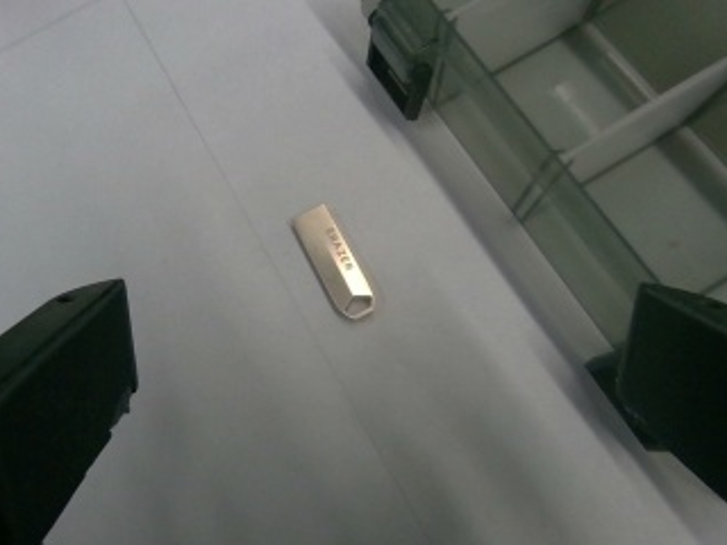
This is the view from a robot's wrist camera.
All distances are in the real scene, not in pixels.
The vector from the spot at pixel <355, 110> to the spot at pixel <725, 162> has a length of 11.6 centimeters.
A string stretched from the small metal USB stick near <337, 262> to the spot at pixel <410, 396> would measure 4.6 centimeters.
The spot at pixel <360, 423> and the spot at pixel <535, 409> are 5.0 centimeters apart.
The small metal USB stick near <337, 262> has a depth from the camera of 15.4 centimeters.
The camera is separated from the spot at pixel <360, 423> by 14.4 centimeters.
